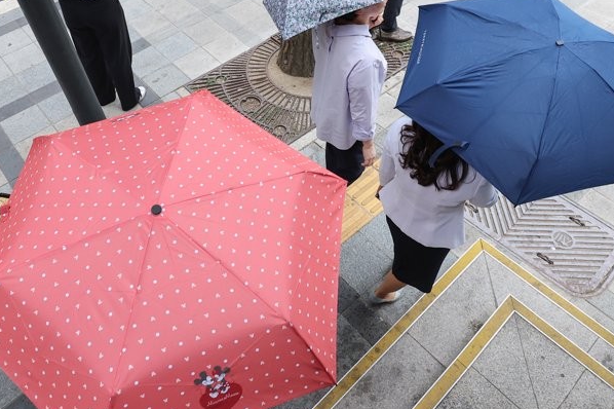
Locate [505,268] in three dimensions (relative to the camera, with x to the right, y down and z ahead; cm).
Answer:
(146, 48, 423)

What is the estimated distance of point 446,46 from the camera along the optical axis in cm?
271

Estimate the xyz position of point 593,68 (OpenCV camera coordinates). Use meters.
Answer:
(1.22, -0.59, 2.46)

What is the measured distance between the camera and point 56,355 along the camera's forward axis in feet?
5.63

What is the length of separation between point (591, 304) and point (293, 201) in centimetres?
295

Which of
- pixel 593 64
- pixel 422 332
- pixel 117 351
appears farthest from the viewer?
pixel 422 332

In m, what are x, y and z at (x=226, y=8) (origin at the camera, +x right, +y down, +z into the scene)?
(-1.03, -2.47, 6.44)

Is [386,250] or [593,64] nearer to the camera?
[593,64]

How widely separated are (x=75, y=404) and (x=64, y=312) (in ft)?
1.01

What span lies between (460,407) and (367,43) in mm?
2326

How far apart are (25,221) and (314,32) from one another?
7.01 ft

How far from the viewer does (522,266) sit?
4.26m

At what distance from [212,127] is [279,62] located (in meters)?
3.59

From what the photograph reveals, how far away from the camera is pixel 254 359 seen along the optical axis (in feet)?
5.89

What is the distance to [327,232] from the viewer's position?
7.33 feet

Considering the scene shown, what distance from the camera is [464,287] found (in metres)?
4.09

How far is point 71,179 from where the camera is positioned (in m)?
2.04

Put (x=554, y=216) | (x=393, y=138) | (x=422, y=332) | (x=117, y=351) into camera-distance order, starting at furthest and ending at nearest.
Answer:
(x=554, y=216) → (x=422, y=332) → (x=393, y=138) → (x=117, y=351)

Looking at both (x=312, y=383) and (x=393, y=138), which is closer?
(x=312, y=383)

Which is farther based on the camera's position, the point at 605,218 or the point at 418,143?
the point at 605,218

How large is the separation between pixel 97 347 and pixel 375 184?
3320 millimetres

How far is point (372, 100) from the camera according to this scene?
321 centimetres

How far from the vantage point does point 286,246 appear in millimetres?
1983
